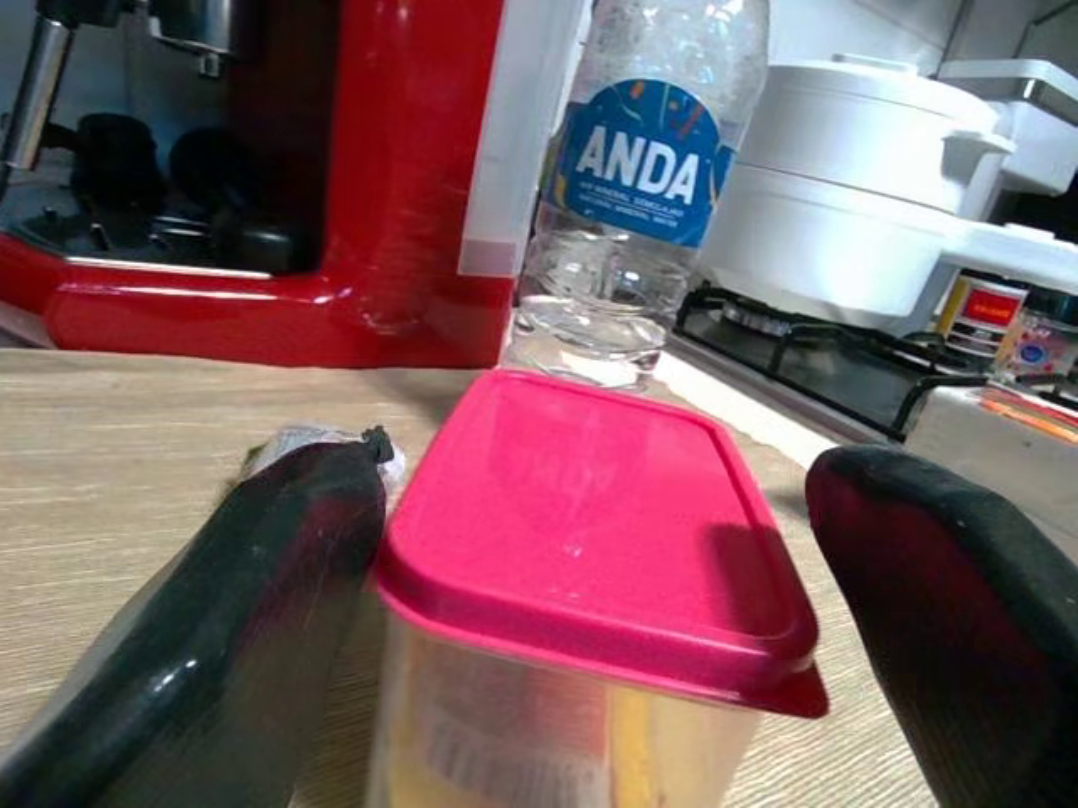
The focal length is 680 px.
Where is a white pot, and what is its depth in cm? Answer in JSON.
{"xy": [866, 125], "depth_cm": 42.5}
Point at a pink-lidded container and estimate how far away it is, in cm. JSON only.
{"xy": [590, 584], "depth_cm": 8.4}
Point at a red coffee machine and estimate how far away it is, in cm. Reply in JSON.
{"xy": [357, 96], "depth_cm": 26.0}
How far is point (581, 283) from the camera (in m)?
0.219
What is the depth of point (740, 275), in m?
0.495
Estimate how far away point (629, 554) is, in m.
0.093
